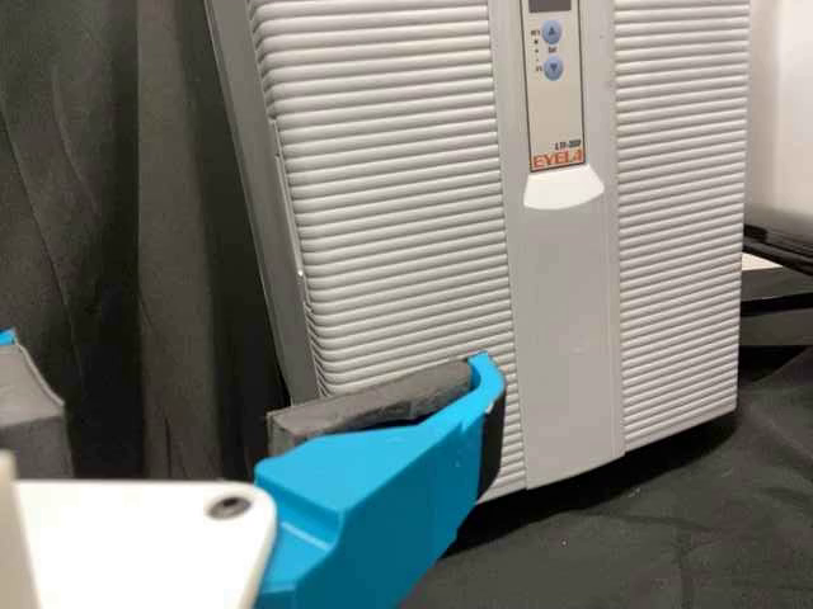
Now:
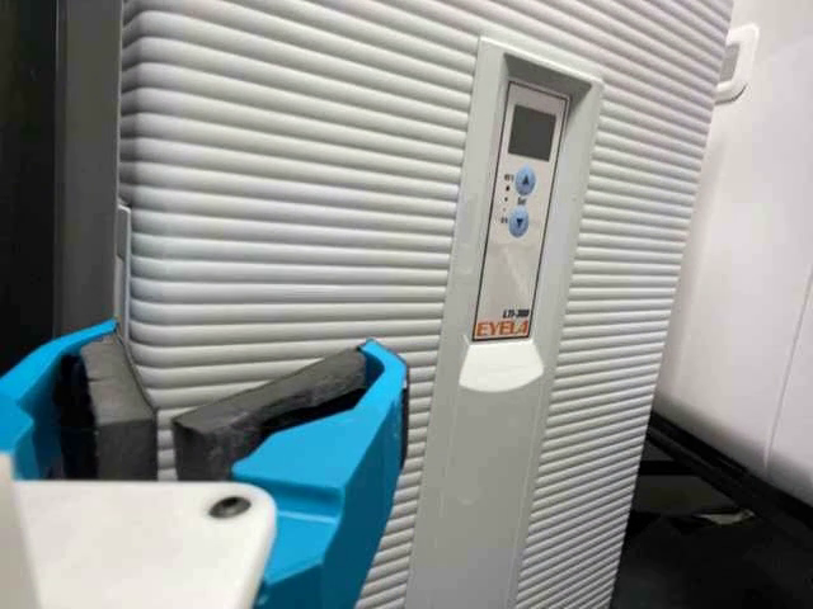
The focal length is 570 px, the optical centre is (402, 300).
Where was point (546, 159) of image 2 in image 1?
[568, 8]
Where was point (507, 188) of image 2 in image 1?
[535, 41]
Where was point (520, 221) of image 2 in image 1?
[554, 66]
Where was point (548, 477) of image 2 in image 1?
[633, 282]
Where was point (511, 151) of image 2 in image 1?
[532, 11]
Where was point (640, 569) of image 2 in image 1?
[784, 382]
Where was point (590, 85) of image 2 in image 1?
out of view
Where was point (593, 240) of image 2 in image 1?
[634, 64]
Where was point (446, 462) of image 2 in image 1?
[527, 266]
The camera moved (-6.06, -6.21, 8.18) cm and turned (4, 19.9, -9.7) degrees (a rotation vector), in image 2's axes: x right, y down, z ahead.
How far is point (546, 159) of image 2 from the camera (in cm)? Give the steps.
In image 1: (568, 8)
Lens distortion: small
With the camera's turn undone = (568, 8) rotated by (-4, -19.9, 9.7) degrees = (404, 83)
Shift in x = 404 - 546 = -142 px
Pixels from centre = 404 - 402 = 2 px
Depth = (focal length * move right - pixels from centre * move ahead) / shift = (570 * (-6.06) - 2 * 8.18) / (-142) = (-3454.2 - 16.36) / (-142) = -3470.56 / (-142) = 24.4 cm
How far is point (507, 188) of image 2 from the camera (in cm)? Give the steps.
In image 1: (535, 41)
Lens distortion: small
With the camera's turn undone = (535, 41) rotated by (-4, -19.9, 9.7) degrees = (370, 103)
Shift in x = 370 - 507 = -137 px
Pixels from centre = 370 - 402 = -32 px
Depth = (focal length * move right - pixels from centre * move ahead) / shift = (570 * (-6.06) - (-32) * 8.18) / (-137) = (-3454.2 - (-261.76)) / (-137) = -3192.44 / (-137) = 23.3 cm
